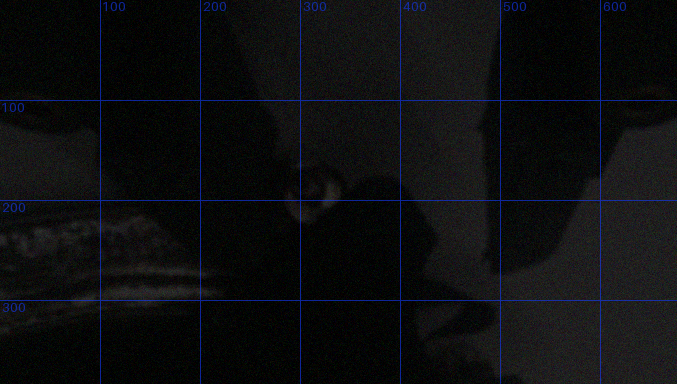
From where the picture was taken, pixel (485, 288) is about 138 millimetres away.
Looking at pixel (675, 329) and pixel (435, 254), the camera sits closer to pixel (435, 254).
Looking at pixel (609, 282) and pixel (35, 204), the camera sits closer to pixel (35, 204).
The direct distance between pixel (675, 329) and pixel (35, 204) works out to 143 millimetres.
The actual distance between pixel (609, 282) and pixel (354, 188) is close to 70 millimetres.
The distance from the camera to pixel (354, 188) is 115 millimetres.
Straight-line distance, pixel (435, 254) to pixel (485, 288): 16 millimetres.
